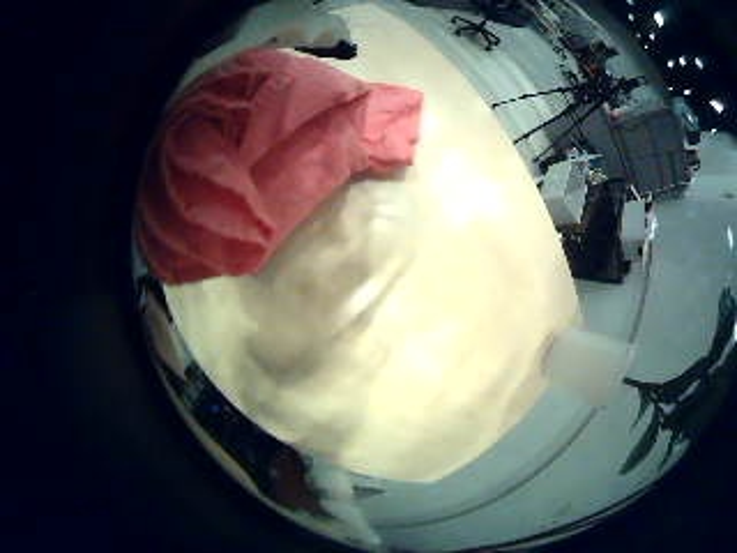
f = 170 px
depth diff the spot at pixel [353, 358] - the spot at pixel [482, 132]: -7.8 centimetres.
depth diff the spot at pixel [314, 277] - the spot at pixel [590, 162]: -93.7 centimetres.
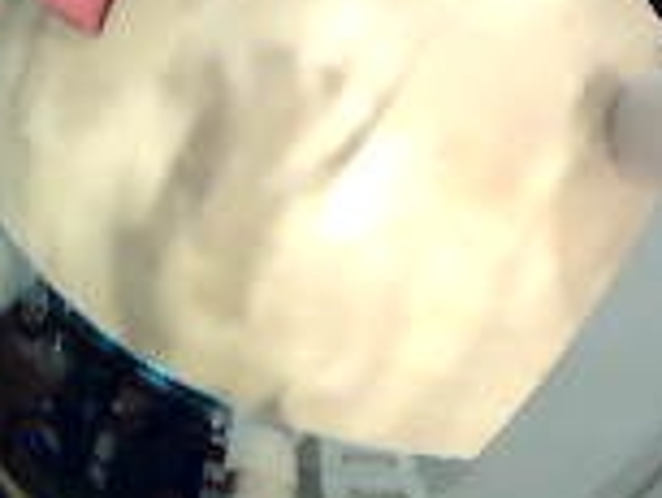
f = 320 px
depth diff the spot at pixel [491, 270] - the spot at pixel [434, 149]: 5.7 centimetres.
